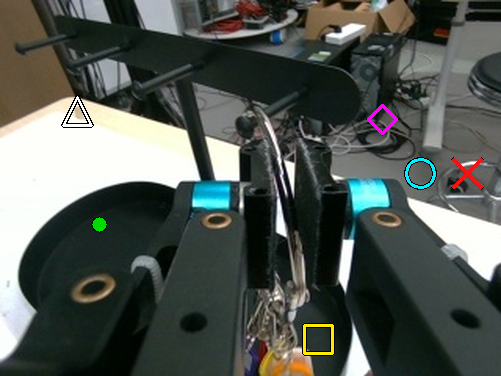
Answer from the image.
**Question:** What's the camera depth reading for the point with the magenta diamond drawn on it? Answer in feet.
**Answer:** about 5.6 feet

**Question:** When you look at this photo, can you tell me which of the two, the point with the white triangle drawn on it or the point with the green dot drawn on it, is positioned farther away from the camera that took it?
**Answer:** the point with the white triangle drawn on it

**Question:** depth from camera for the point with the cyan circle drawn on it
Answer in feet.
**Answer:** about 4.5 feet

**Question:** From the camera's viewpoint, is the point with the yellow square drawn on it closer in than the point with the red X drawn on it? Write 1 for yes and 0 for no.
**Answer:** 1

